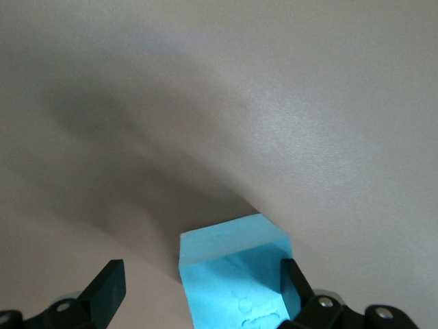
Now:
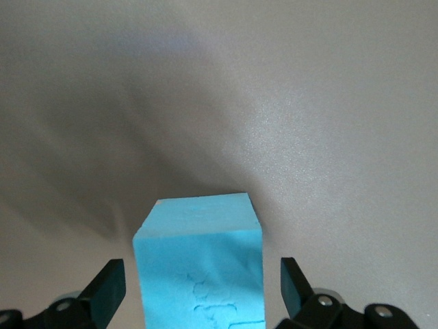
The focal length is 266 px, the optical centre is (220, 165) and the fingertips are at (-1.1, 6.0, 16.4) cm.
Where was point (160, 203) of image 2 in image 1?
[185, 235]
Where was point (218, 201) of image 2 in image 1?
[238, 224]
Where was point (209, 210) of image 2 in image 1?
[234, 233]
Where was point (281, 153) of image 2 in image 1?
[286, 163]
